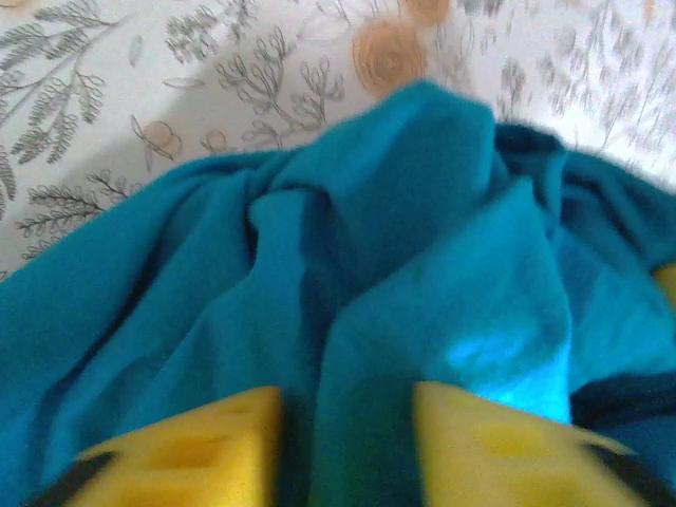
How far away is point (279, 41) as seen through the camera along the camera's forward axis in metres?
0.167

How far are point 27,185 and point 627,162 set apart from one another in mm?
318

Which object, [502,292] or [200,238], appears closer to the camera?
[502,292]

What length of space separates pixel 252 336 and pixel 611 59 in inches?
11.24

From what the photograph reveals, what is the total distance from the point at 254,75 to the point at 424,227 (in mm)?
107

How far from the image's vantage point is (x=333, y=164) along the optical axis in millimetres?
102

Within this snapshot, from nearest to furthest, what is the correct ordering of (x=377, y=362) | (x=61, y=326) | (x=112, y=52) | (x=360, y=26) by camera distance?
(x=377, y=362), (x=61, y=326), (x=112, y=52), (x=360, y=26)

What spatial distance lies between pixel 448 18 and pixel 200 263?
0.578 feet

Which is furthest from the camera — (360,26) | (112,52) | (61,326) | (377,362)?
(360,26)

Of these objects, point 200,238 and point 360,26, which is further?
point 360,26

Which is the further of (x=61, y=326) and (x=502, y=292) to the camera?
(x=61, y=326)

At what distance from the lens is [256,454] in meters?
0.073

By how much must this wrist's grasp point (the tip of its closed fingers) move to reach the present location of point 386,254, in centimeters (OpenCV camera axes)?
(0.9, -3.4, 0.4)

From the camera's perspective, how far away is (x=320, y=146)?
4.18 inches

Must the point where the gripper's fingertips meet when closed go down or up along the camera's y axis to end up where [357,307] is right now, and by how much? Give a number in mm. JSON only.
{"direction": "up", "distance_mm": 23}

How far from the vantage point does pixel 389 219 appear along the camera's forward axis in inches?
3.93

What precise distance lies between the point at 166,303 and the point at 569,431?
0.318 ft

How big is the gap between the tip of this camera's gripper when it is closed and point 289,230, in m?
0.043

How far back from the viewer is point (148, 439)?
6.8 centimetres

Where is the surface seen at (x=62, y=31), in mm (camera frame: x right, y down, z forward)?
(-93, -75, 136)

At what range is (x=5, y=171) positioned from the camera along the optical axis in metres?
0.130

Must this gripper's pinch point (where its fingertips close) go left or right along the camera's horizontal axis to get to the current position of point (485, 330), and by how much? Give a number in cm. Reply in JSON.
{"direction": "right", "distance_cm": 2.8}

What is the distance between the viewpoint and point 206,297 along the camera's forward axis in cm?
11.0

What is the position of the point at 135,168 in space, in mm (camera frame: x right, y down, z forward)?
(-73, -31, 146)

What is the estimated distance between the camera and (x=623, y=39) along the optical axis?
26.0 centimetres

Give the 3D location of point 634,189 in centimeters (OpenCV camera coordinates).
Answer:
(8.3, -1.8, 11.6)

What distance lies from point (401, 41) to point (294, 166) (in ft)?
0.403
